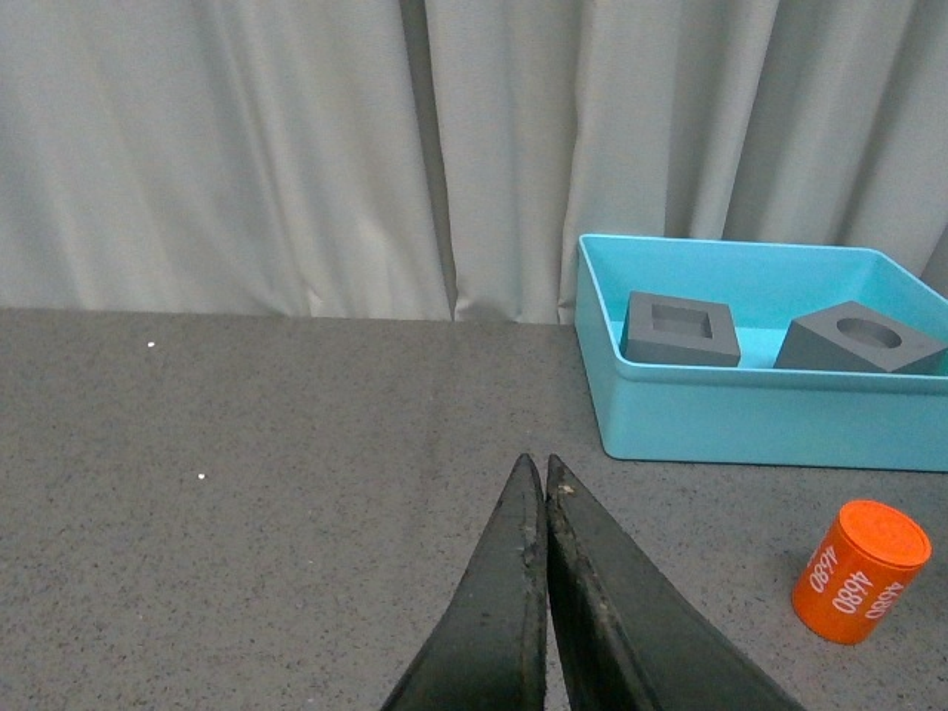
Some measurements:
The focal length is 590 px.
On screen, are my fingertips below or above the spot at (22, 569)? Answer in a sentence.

The fingertips appear above the spot at (22, 569) in the picture.

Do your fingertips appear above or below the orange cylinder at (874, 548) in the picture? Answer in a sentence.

The fingertips appear above the orange cylinder at (874, 548) in the picture.

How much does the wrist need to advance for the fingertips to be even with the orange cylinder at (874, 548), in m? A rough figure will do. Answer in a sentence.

Ignoring sideways offset, the orange cylinder at (874, 548) is ahead of the fingertips along the tool axis by 0.15 metres.

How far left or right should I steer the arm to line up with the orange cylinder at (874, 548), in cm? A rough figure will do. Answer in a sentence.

To line the gripper up with the orange cylinder at (874, 548), it needs to move 22 centimetres right.

